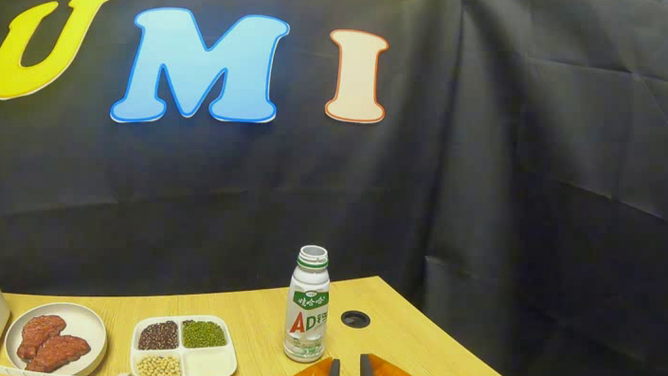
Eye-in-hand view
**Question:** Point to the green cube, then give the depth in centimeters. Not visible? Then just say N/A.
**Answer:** N/A

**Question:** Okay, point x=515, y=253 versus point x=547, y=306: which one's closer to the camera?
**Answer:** Point x=547, y=306

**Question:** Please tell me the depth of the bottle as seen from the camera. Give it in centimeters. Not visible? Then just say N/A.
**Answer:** 35.3 cm

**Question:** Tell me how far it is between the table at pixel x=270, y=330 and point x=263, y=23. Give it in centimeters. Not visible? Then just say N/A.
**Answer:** 75.8 cm

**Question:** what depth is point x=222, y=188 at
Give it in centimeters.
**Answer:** 67.2 cm

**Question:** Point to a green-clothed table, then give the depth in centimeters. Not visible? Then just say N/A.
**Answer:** N/A

